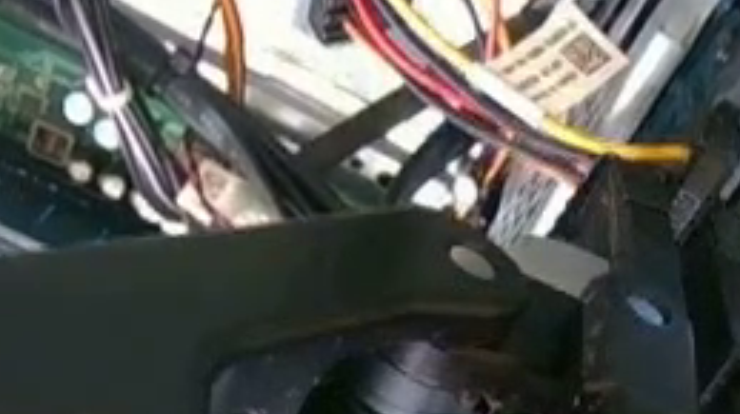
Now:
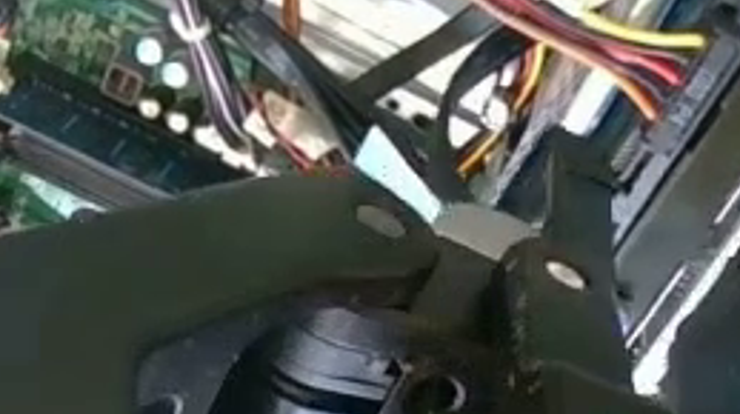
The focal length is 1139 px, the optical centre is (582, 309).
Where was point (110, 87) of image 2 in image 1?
[36, 146]
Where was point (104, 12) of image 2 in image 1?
[27, 64]
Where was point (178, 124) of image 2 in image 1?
[114, 188]
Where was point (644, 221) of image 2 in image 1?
hidden
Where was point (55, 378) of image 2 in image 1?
on the gripper
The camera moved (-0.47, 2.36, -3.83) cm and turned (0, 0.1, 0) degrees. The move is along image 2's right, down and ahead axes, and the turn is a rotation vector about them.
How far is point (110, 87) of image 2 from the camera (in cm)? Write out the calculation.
Match in image 1: (36, 146)
Lens distortion: small
Corrected for the turn = (36, 146) rotated by (0, -0.1, 0) degrees = (34, 146)
Shift in x = 34 − 110 = -76 px
Pixels from centre = 34 − 582 = -548 px
Depth = (focal length × move right − pixels from centre × move ahead) / shift = (1139 × (-0.47) − (-548) × (-3.83)) / (-76) = (-535.33 − 2098.84) / (-76) = -2634.17 / (-76) = 34.7 cm
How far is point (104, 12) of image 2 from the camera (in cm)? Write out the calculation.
Match in image 1: (27, 64)
Lens distortion: small
Corrected for the turn = (27, 64) rotated by (0, -0.1, 0) degrees = (25, 64)
Shift in x = 25 − 104 = -79 px
Pixels from centre = 25 − 582 = -557 px
Depth = (focal length × move right − pixels from centre × move ahead) / shift = (1139 × (-0.47) − (-557) × (-3.83)) / (-79) = (-535.33 − 2133.31) / (-79) = -2668.64 / (-79) = 33.8 cm
